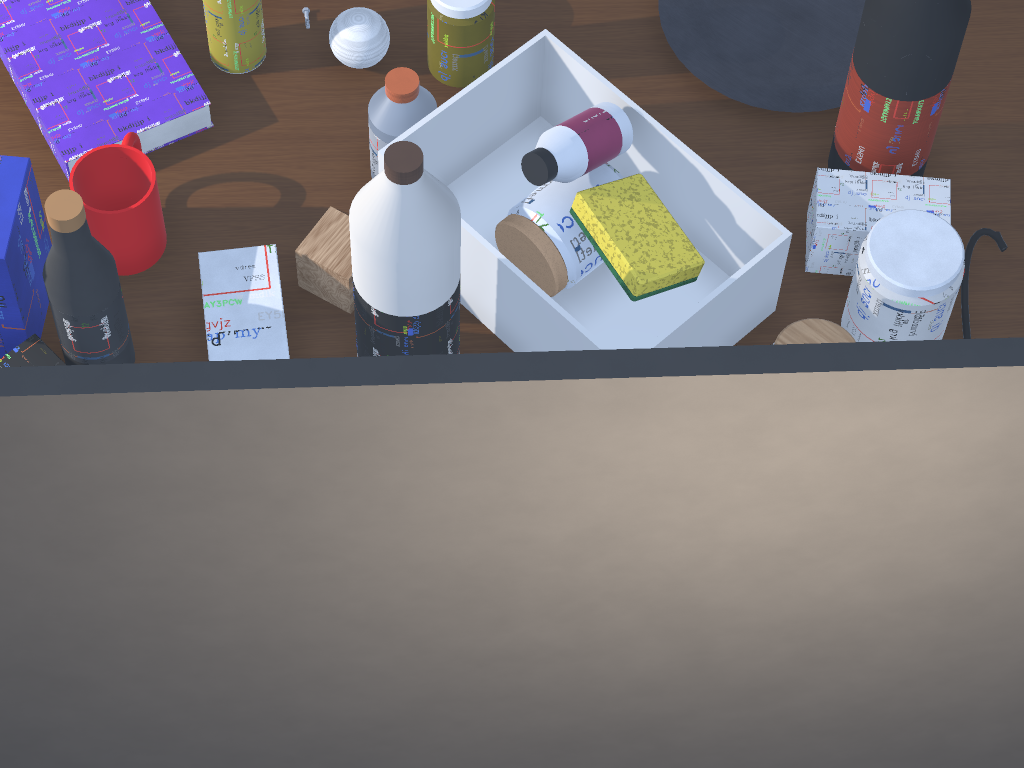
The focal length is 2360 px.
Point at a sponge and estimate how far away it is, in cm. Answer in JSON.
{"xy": [636, 237], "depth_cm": 198.7}
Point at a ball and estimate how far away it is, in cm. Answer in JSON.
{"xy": [359, 37], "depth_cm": 217.3}
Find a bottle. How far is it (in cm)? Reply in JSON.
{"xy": [406, 260], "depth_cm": 182.6}
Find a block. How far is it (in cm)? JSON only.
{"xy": [328, 260], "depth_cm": 203.9}
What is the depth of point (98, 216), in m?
2.016
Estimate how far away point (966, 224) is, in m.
2.144
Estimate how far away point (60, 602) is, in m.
1.610
